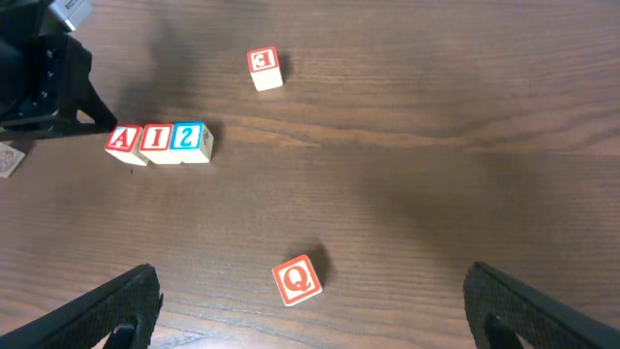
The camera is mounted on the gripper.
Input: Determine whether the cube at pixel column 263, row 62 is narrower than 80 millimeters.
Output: yes
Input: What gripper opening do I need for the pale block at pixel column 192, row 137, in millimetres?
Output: 39 millimeters
